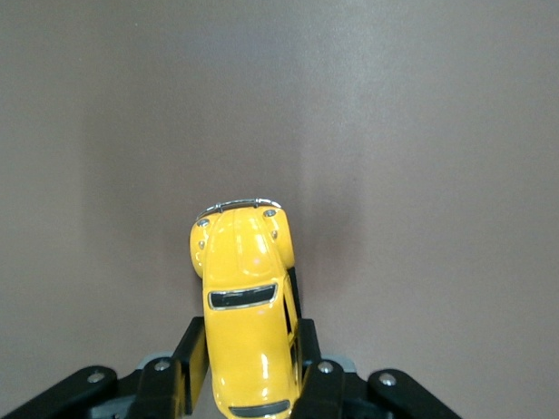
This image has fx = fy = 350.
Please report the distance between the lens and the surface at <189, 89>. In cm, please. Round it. 18 cm
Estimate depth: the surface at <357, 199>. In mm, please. 177 mm
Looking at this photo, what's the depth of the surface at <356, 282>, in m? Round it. 0.18 m
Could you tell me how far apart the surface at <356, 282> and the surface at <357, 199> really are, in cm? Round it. 4 cm
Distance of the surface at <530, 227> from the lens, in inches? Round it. 7 in
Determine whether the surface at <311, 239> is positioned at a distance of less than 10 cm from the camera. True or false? False
